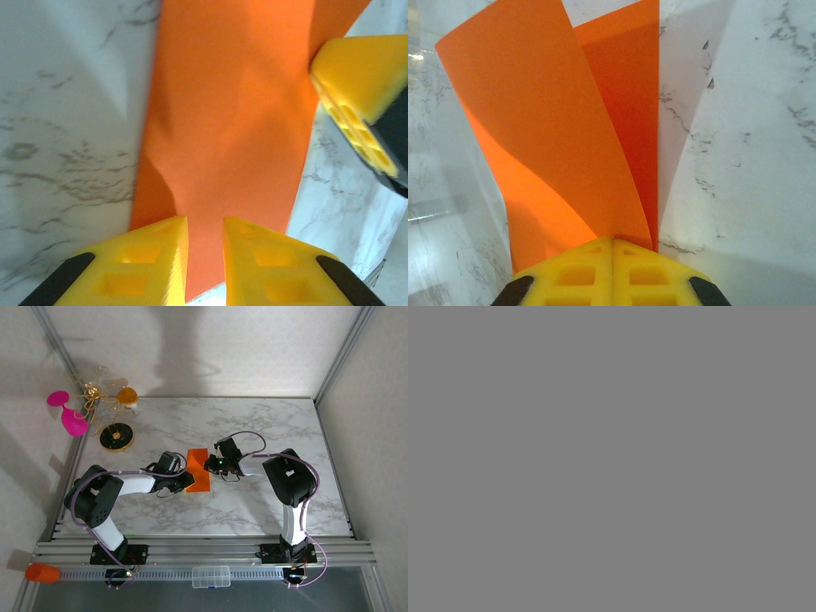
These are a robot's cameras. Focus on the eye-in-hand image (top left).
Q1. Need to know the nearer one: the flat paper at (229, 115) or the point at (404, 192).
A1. It looks like the flat paper at (229, 115) is nearer.

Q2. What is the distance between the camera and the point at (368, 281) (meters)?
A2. Depth: 0.514 m.

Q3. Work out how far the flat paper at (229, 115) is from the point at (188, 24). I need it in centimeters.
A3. Around 3.4 cm.

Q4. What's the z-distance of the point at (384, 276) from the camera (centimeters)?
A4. About 59.6 cm from the camera.

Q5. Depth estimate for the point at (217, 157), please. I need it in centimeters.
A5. 9.4 cm or so.

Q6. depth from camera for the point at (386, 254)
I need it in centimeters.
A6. About 58.8 cm from the camera.

